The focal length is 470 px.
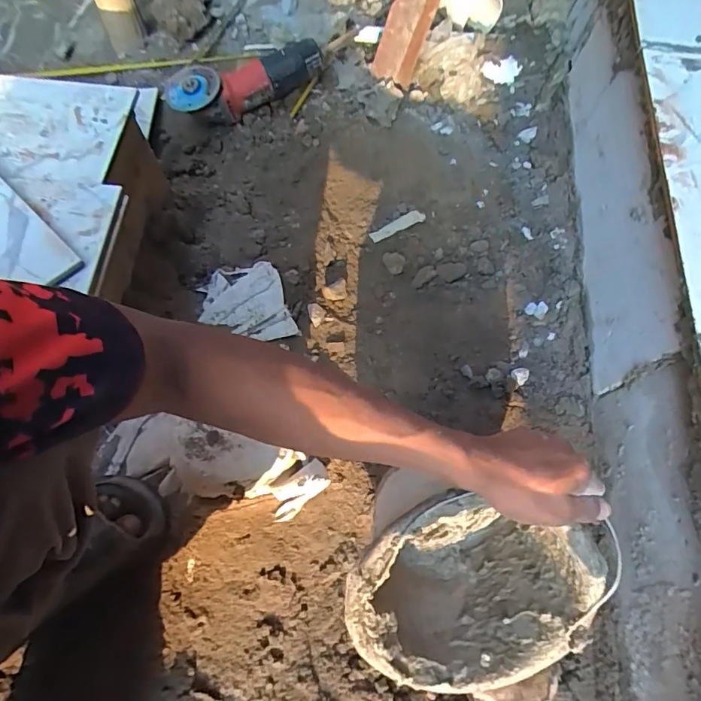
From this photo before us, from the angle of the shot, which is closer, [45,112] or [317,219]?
[45,112]

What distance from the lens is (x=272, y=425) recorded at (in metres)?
0.33

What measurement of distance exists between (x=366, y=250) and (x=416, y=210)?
0.11m

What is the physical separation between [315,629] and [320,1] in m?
1.11

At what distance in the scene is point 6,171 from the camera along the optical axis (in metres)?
0.52

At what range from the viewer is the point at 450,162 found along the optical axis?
0.85m

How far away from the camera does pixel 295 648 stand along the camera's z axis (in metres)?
0.54

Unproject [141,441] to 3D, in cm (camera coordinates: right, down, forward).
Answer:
(-25.9, 11.3, 58.6)

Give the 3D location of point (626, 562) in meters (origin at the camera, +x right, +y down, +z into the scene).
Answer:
(0.296, 0.228, 0.505)

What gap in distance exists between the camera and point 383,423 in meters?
0.34

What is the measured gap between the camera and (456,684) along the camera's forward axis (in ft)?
1.56

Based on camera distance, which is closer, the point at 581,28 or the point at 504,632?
the point at 504,632

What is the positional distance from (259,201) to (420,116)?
1.173 ft

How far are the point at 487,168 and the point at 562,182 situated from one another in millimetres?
131

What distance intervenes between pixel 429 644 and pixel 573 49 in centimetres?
96.2

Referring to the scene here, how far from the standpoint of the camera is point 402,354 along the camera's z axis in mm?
684

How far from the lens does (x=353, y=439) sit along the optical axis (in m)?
0.34

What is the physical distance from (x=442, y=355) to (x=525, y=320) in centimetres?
13.9

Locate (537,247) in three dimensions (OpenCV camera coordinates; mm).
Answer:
(298, -165, 752)

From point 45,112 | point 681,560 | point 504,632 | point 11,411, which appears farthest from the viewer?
point 45,112

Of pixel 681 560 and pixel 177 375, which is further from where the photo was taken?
pixel 681 560

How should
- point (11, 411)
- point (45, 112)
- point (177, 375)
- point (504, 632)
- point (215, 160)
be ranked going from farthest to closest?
1. point (215, 160)
2. point (45, 112)
3. point (504, 632)
4. point (177, 375)
5. point (11, 411)

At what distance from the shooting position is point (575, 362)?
666mm
